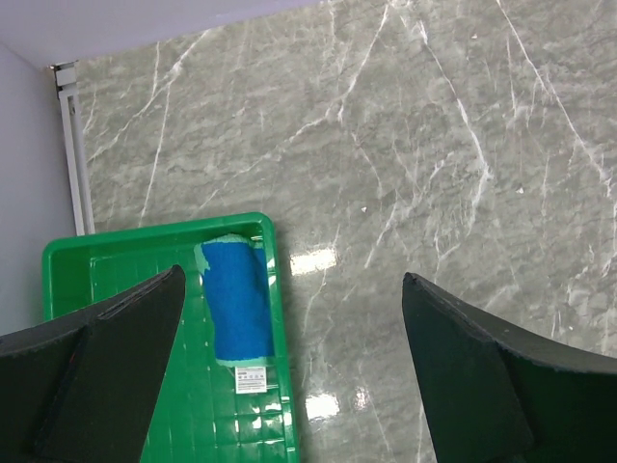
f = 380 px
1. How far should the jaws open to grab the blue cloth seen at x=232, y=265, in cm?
6.1 cm
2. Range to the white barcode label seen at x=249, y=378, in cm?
36.9 cm
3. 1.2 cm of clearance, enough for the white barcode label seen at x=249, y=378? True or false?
false
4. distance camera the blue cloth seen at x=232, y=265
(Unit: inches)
15.2 in
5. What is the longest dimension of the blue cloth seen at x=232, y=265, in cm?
13.2 cm
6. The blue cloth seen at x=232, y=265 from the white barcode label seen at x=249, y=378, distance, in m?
0.112 m
